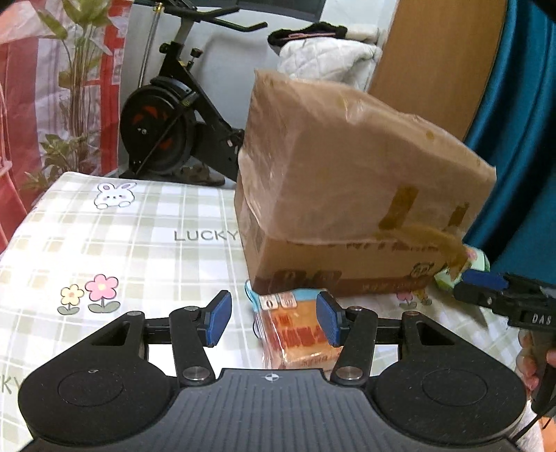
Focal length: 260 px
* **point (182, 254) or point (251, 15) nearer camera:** point (182, 254)
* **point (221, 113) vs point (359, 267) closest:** point (359, 267)
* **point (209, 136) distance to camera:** 1117 mm
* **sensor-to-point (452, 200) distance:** 236 mm
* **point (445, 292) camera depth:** 393 mm
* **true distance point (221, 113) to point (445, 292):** 1308 mm
